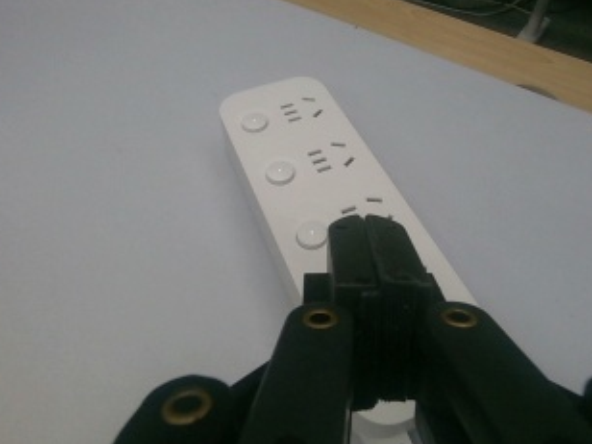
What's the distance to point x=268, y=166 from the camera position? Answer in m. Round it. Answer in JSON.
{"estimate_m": 0.22}
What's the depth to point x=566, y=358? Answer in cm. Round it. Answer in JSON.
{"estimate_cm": 19}
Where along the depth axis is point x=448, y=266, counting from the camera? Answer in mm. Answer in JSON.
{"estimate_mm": 186}
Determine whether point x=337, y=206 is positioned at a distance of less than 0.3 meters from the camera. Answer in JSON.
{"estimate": true}
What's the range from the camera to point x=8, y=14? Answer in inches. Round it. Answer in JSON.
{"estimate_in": 15}
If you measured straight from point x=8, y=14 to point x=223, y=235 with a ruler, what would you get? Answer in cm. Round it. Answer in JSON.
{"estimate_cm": 32}
